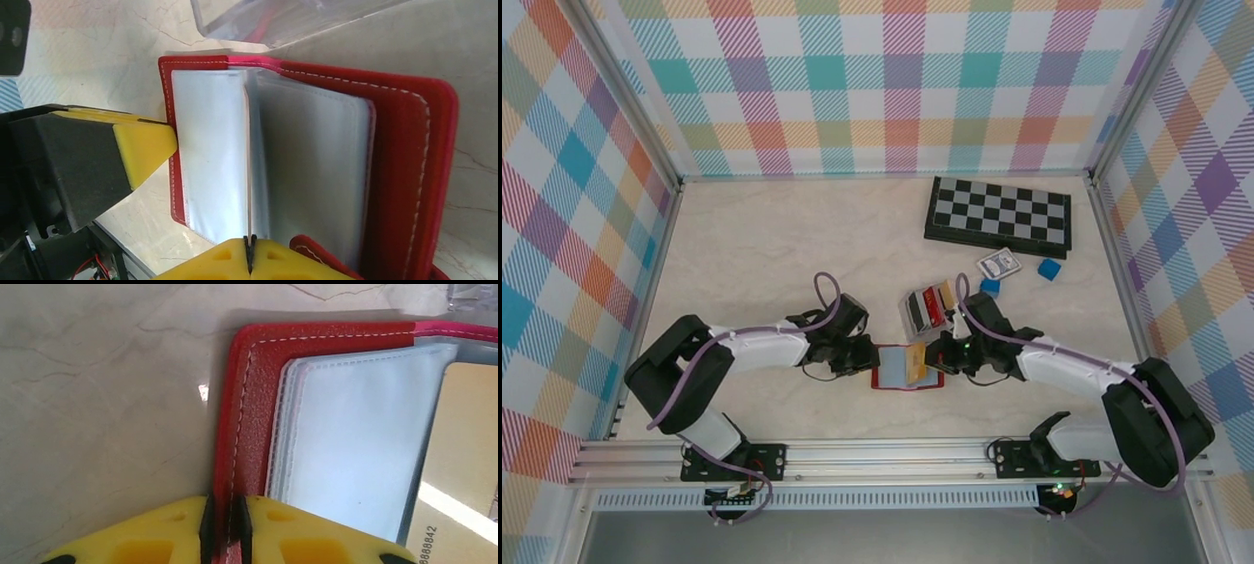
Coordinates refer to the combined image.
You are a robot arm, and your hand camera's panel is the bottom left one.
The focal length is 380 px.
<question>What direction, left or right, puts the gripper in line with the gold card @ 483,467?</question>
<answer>Right</answer>
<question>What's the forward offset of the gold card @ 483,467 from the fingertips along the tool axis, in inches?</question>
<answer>~0.9 in</answer>
